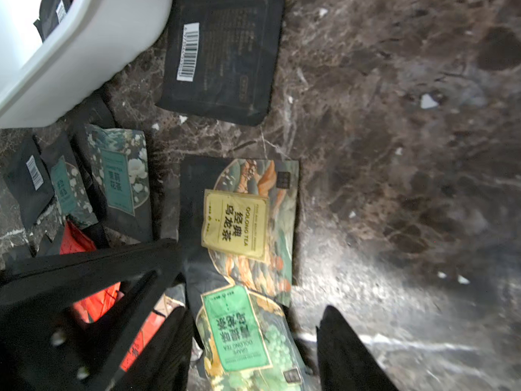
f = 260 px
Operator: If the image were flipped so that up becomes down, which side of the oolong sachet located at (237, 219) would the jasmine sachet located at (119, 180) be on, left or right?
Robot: Left
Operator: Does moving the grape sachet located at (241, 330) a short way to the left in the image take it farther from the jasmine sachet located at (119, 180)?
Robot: No
